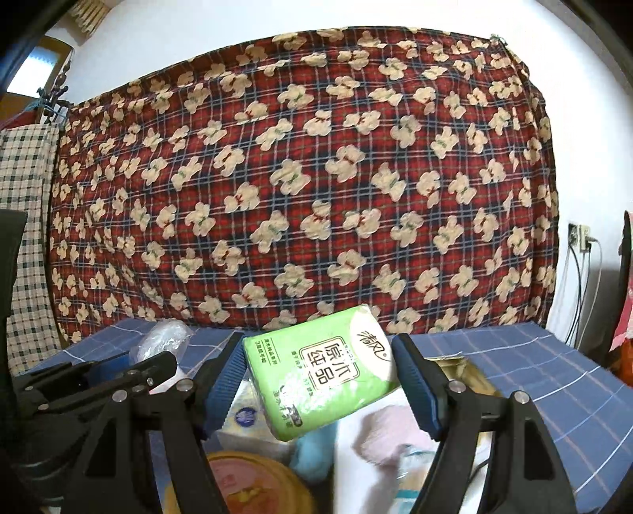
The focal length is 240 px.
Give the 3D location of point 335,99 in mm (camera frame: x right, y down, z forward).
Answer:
(34, -379, 433)

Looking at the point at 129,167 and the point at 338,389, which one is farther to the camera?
the point at 129,167

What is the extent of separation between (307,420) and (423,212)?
474 mm

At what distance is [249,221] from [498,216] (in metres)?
0.56

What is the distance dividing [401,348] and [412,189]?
0.43 m

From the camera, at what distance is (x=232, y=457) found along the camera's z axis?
0.15m

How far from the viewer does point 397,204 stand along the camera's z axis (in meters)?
0.46

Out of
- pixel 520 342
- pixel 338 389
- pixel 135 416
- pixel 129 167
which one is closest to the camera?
pixel 135 416

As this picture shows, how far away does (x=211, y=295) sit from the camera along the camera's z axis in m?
0.50

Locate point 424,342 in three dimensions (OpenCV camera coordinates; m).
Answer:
(0.224, 0.149, 0.470)

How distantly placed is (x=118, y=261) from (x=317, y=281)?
1.823ft

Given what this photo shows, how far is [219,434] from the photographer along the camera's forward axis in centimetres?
17.9

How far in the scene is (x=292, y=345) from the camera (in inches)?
4.12

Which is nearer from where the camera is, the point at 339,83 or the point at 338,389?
the point at 338,389

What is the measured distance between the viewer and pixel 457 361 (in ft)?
0.98

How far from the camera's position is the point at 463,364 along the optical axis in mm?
293

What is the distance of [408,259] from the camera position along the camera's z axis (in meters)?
0.49

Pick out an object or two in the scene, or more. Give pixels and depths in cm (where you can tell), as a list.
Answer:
- open tin box [470, 367]: 27.7 cm
- green tissue pack [325, 376]: 9.8 cm
- wall socket [582, 240]
